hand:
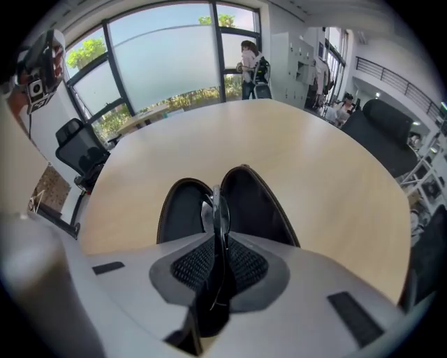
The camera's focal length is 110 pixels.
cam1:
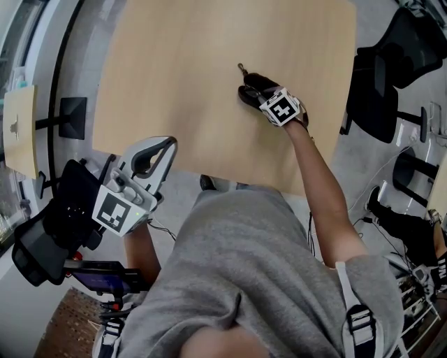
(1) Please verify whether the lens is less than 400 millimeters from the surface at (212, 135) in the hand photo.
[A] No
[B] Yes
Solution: [B] Yes
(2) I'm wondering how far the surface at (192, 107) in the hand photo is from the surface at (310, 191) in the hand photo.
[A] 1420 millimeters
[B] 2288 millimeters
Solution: [B] 2288 millimeters
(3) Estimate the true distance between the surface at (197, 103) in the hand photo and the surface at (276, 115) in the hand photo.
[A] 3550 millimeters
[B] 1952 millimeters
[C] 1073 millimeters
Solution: [B] 1952 millimeters
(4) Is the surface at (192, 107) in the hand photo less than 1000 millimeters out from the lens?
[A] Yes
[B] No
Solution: [B] No
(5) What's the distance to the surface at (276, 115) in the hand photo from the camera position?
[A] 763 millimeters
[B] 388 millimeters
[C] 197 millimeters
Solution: [B] 388 millimeters
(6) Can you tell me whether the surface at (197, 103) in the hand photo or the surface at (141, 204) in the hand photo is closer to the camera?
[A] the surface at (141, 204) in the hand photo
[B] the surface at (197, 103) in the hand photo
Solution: [A] the surface at (141, 204) in the hand photo
